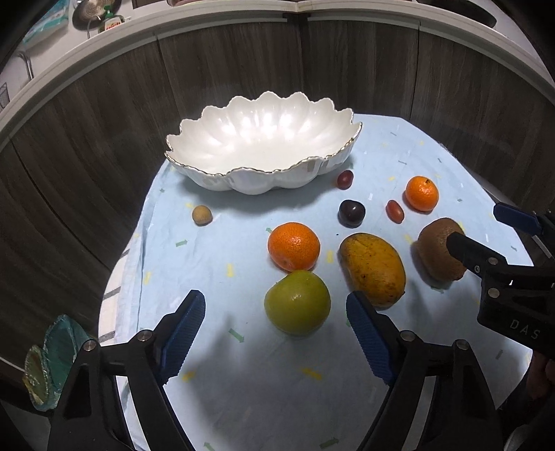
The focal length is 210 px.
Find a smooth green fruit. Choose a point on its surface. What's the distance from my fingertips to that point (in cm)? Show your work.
Where the fingertips would meet: pixel (274, 291), depth ≈ 13.1 cm
Smooth green fruit: pixel (297, 304), depth ≈ 13.1 cm
Forward = object depth - fingertip depth = 13.1 - 13.1 = 0.0 cm
Right of the fingertips ≈ 1.5 cm
Down from the fingertips ≈ 0.9 cm
Total distance = √(forward² + right² + down²) = √(0.0² + 1.5² + 0.9²) = 1.7 cm
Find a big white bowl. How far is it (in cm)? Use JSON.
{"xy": [247, 146], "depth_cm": 35.1}
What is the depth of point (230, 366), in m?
0.143
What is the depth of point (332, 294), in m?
0.176
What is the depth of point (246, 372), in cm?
13.9
